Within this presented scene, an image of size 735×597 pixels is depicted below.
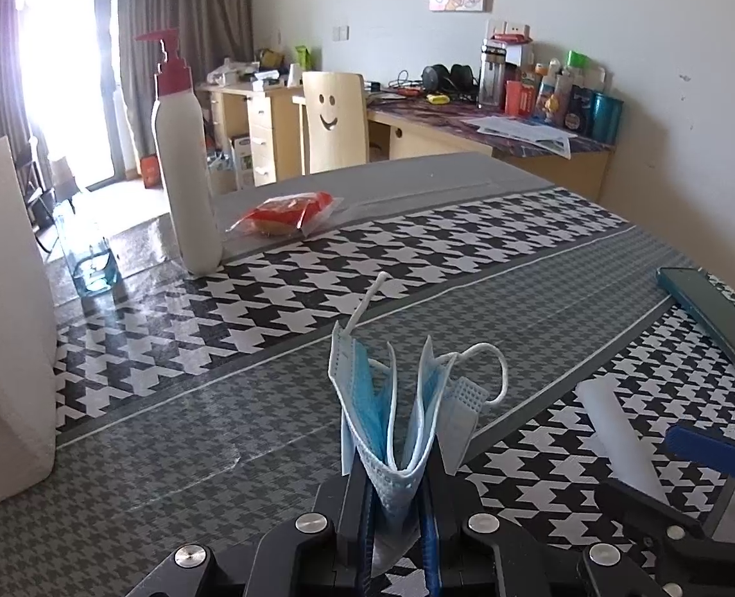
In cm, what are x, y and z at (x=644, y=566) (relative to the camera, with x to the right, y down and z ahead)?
(12.3, 11.6, 11.3)

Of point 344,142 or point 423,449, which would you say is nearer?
point 423,449

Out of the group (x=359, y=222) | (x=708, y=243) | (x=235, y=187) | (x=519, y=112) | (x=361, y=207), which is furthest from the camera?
(x=235, y=187)

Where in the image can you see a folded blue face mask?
[392,411]

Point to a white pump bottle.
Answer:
(184, 175)

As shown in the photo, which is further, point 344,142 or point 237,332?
point 344,142

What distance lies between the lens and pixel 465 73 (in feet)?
3.809

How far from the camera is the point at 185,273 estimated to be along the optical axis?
1.003 feet

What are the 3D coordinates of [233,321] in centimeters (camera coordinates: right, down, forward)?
(-8.9, 1.4, 25.3)

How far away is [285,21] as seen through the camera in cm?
232.9

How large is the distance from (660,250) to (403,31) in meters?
1.617

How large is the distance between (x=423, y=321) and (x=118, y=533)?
21.6 cm

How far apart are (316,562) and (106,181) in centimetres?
391.7

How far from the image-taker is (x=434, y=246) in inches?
13.15

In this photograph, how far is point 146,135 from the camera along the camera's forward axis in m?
2.810

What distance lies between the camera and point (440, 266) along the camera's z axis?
1.012 feet

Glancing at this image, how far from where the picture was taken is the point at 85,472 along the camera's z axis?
0.508 ft

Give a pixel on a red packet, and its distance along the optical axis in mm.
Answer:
[287, 212], 338 mm

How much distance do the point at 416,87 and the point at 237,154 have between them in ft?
4.706

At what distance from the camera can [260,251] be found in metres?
0.326
